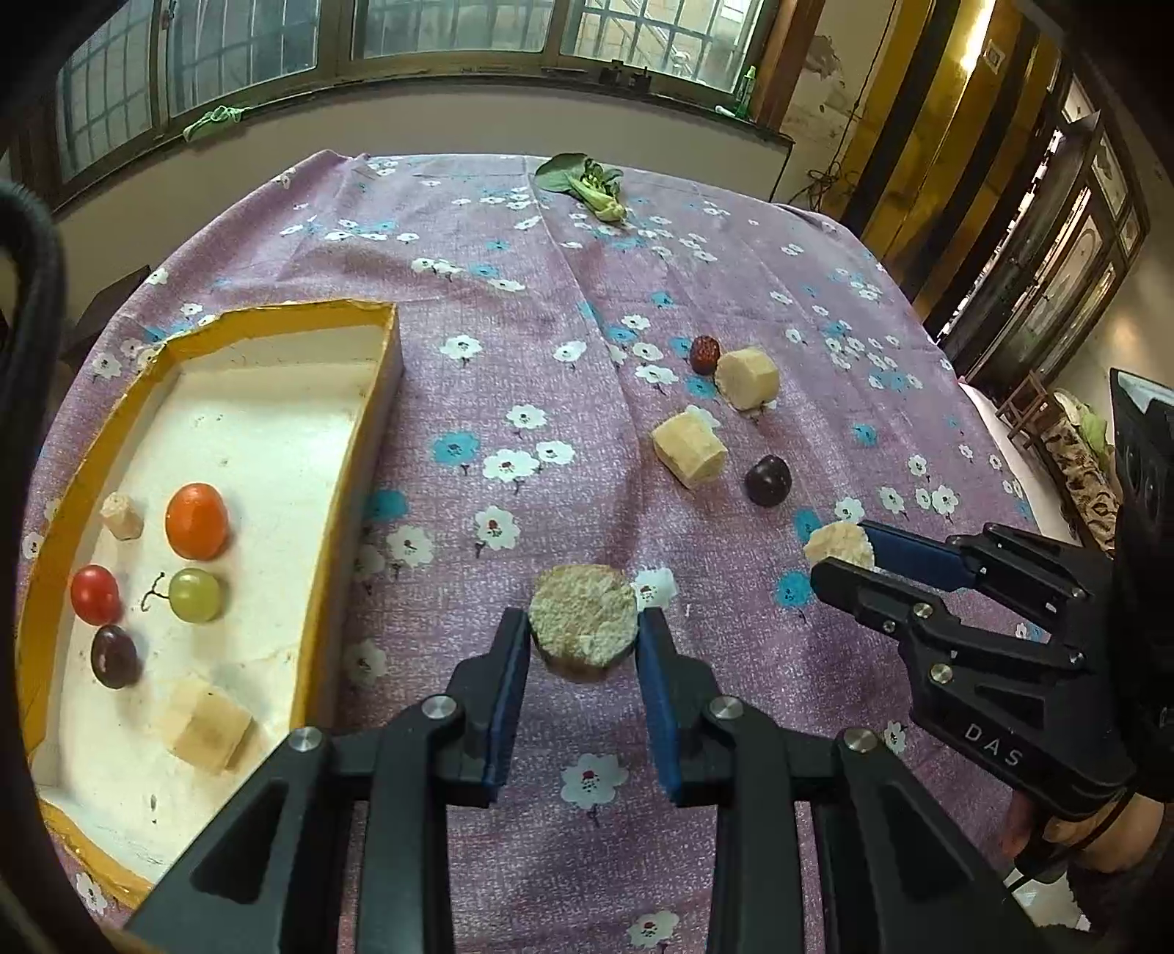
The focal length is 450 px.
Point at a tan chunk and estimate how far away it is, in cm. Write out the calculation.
Pixel: (687, 445)
Endpoints: (668, 467), (711, 430)
Span in the image = √((711 − 668)² + (467 − 430)²) = 57 px
Actual span ≈ 2.9 cm
Distance = focal length × actual span / span in the image = 450 × 2.9 / 57 = 22.9 cm
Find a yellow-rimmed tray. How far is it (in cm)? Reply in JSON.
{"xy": [266, 405], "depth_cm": 21.3}
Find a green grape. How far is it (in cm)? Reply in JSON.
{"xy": [202, 597], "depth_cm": 13.7}
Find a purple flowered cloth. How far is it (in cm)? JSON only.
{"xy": [552, 326], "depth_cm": 28.1}
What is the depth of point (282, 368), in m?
0.23
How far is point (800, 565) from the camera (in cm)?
21.5
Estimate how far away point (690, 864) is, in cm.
13.0
